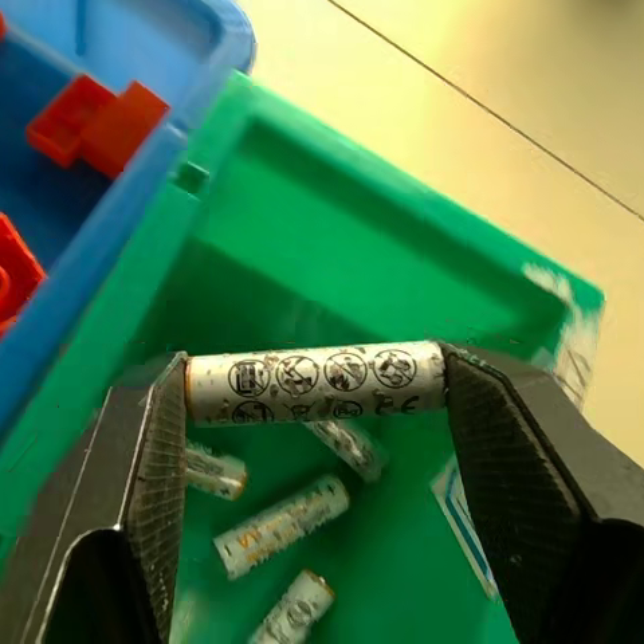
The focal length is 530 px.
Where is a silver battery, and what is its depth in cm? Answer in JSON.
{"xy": [334, 383], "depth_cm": 9.9}
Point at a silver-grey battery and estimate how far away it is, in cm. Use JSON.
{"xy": [349, 442], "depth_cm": 18.3}
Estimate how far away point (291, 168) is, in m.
0.14
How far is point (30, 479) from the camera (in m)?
0.10
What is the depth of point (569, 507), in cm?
5.9
